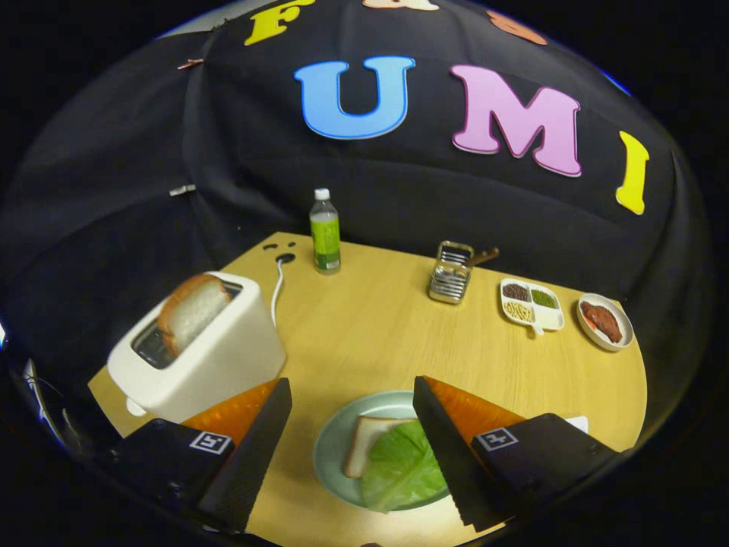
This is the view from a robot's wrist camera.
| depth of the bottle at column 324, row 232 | 0.500 m |
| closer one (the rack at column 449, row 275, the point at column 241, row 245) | The rack at column 449, row 275 |
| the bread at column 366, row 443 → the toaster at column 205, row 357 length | 0.201 m |
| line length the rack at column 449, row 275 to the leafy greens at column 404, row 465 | 0.395 m |
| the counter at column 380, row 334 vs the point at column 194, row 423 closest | The point at column 194, row 423 |
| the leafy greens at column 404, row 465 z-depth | 0.190 m |
